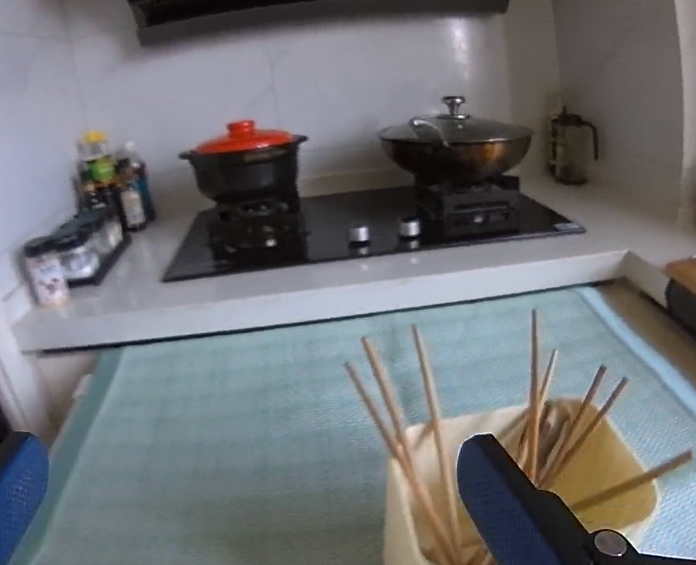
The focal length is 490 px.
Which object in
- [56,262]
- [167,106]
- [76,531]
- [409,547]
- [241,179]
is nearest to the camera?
[409,547]

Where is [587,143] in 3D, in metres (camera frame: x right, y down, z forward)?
(0.621, -0.345, 1.115)

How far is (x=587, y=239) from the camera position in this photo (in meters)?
0.809

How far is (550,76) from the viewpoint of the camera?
119.8 centimetres

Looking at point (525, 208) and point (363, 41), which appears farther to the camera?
point (363, 41)

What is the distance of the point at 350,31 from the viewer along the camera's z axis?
109.8cm

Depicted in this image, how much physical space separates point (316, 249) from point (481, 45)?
764mm

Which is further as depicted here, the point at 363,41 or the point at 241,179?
the point at 363,41

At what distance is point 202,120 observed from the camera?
1.126m

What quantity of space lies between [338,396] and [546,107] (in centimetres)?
106.6

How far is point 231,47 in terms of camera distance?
1070 millimetres

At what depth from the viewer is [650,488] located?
24.7cm

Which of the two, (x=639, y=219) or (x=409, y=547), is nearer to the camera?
(x=409, y=547)

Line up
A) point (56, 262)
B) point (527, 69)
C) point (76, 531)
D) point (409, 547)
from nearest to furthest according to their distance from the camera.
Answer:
point (409, 547), point (76, 531), point (56, 262), point (527, 69)

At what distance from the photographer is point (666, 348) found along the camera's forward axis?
0.588 metres

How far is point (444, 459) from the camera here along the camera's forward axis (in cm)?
32.1

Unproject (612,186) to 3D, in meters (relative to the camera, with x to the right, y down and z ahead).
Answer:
(0.662, -0.234, 1.075)

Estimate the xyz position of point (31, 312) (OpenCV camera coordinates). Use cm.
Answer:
(-51.9, 4.9, 69.3)

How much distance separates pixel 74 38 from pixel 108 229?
1.802ft

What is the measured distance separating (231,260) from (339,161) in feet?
1.669

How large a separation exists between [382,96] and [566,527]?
1.207 metres

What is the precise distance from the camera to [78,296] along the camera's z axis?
749mm

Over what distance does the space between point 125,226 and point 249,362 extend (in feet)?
2.018
